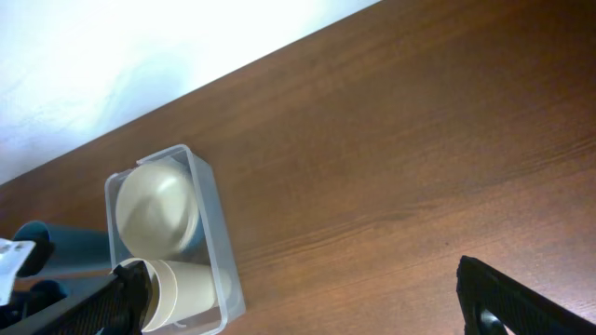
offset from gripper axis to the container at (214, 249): left: 13.1 centimetres, down: 25.1 centimetres
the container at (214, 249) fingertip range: 42.1 centimetres
